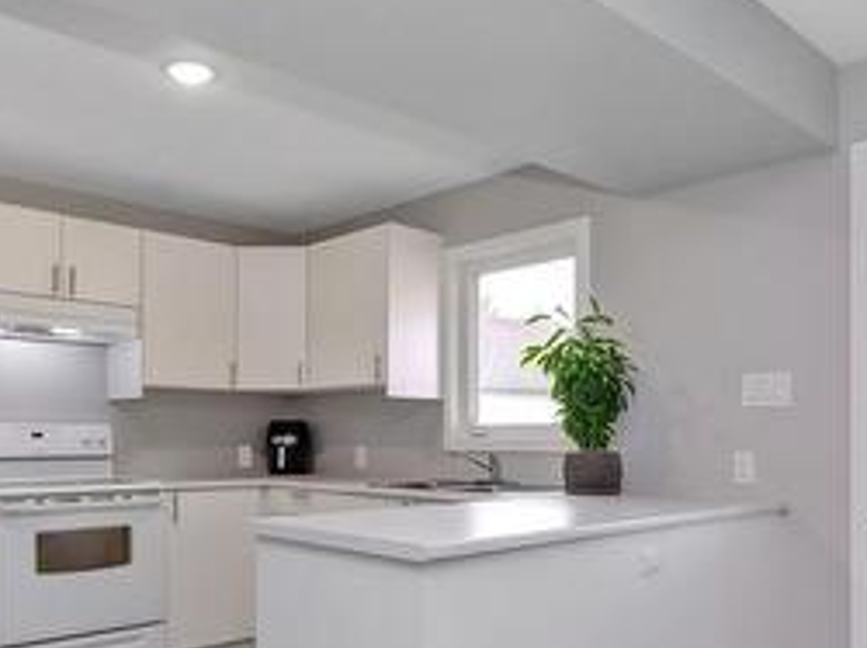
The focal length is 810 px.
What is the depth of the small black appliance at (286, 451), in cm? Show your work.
Endpoints: (288, 419), (288, 476)
Real span ~ 32.8 cm
Span in the image = 476 - 419 = 57 px
Depth = focal length * real span / span in the image = 810 * 32.8 / 57 = 466.1 cm
